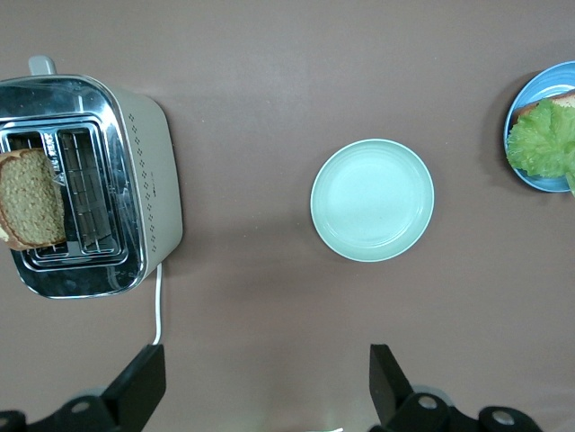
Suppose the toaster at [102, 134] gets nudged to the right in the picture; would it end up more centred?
yes
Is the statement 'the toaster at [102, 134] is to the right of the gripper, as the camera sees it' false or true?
false
